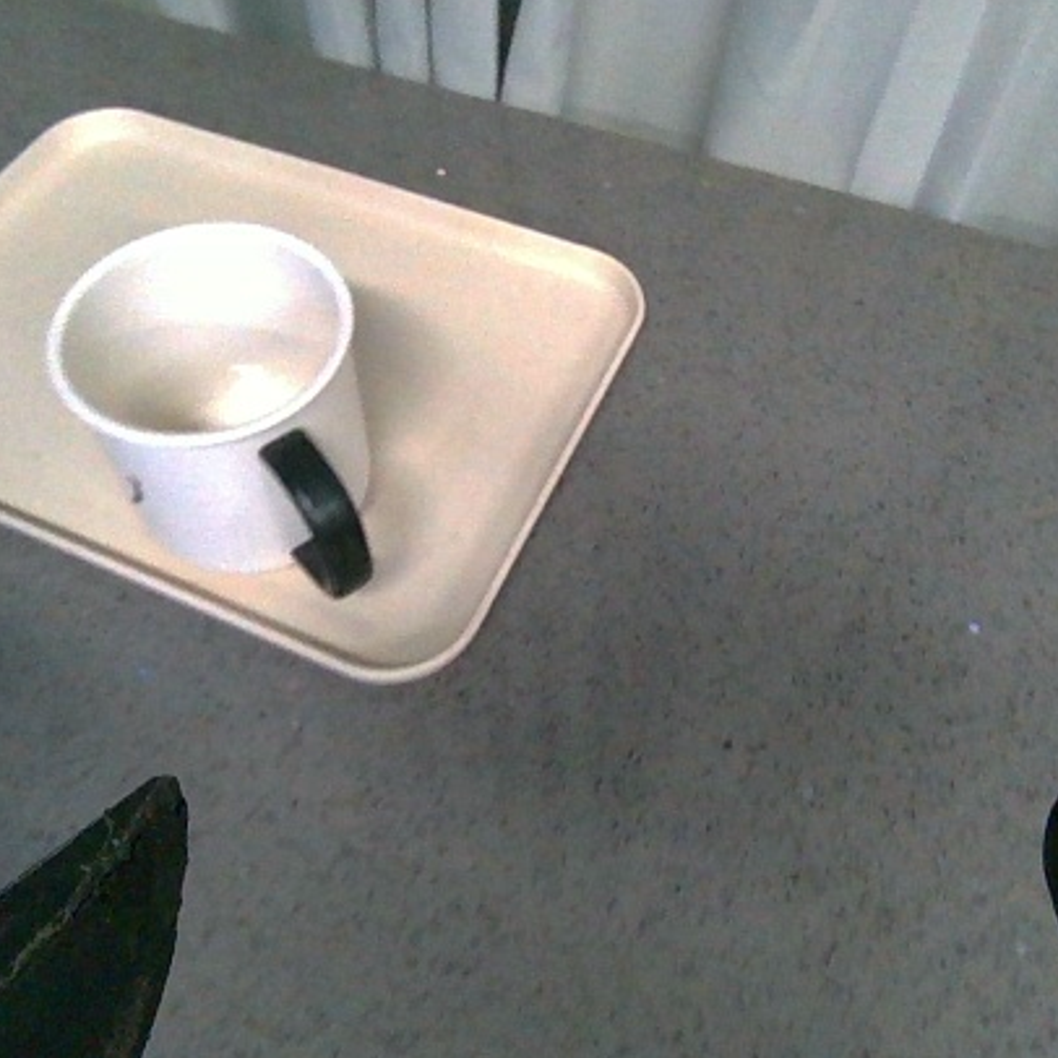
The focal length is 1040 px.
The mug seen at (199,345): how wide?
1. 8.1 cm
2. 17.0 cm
1. 8.1 cm
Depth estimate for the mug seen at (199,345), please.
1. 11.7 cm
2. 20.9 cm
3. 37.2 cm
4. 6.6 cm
3. 37.2 cm
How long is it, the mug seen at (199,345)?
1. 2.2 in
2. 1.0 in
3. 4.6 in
3. 4.6 in
